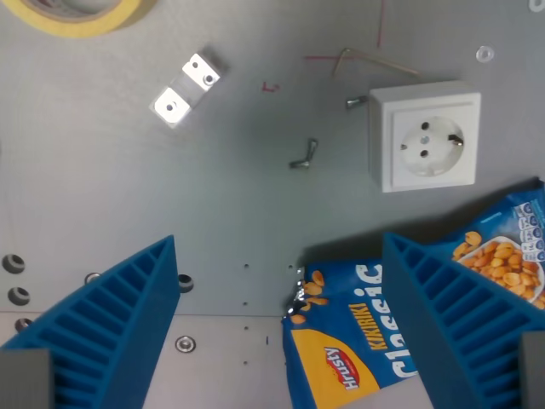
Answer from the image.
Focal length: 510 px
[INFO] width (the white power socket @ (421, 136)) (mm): 70
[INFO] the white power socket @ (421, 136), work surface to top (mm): 51
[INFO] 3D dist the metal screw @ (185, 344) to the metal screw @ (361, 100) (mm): 255
